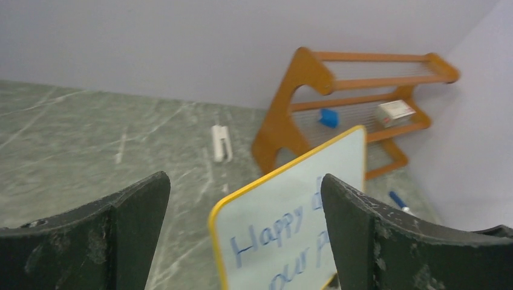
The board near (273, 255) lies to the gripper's right.
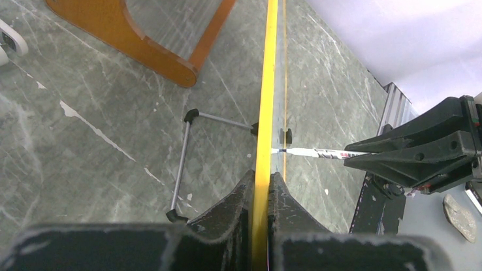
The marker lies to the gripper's right.
